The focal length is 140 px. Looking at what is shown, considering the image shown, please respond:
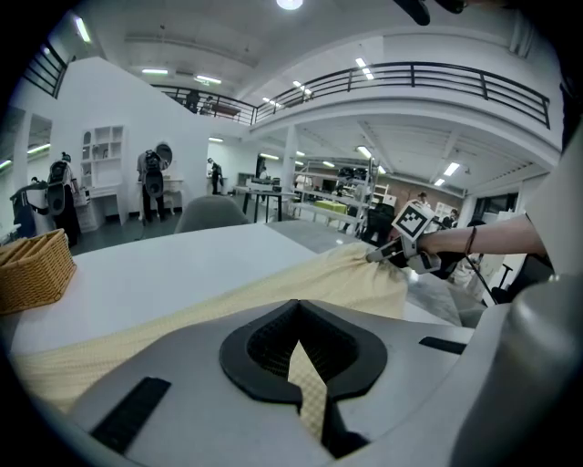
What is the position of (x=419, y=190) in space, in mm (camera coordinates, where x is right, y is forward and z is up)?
(5218, 4516, 1762)

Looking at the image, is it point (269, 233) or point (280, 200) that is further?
point (280, 200)

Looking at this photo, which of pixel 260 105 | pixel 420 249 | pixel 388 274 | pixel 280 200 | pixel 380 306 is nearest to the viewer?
pixel 380 306

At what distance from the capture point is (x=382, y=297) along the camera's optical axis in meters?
0.228

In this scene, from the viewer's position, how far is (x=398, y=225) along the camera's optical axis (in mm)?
266

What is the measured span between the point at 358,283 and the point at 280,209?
65.83 inches

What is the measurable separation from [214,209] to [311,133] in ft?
14.685

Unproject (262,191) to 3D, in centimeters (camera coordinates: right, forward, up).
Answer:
(-38.2, 154.1, 47.5)

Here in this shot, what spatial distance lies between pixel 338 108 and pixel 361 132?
120.6 cm

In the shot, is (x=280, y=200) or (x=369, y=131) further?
(x=369, y=131)

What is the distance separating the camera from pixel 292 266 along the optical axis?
0.303 m

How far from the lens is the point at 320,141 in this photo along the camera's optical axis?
4147mm

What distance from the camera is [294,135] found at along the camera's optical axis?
10.129ft

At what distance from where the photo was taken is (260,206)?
13.738 ft

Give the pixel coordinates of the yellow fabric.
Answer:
(305, 388)

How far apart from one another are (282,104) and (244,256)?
5.154 metres

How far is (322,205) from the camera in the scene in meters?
3.741

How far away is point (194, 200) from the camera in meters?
0.560
